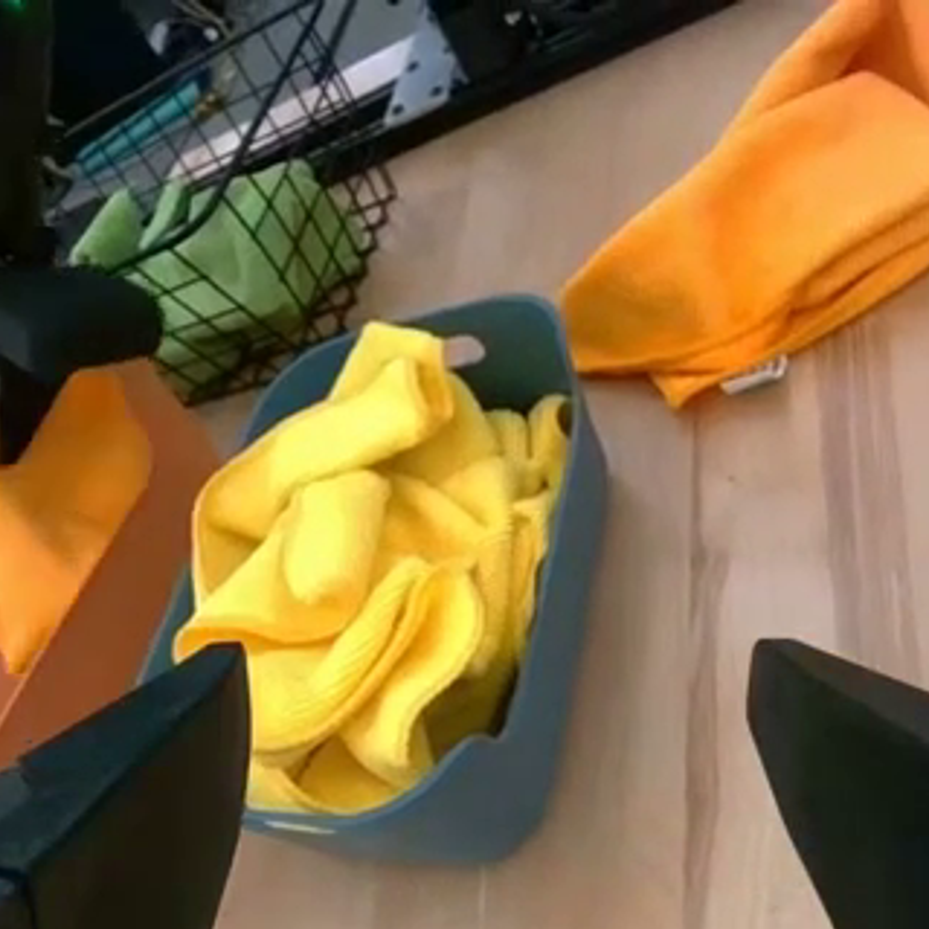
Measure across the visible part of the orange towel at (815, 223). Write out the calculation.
True size ≈ 9.1 cm
Endpoints: (725, 133), (888, 295)
Size in the image = sqrt((888 - 725)^2 + (295 - 133)^2) = 230 px
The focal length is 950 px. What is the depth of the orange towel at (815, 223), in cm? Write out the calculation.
Depth = focal length * true size / size in the image = 950 * 9.1 / 230 = 37.6 cm
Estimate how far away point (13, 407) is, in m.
0.399
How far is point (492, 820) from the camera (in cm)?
28.9
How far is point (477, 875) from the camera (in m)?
0.319
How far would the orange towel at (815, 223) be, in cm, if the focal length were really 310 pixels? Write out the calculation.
Depth = focal length * true size / size in the image = 310 * 9.1 / 230 = 12.3 cm
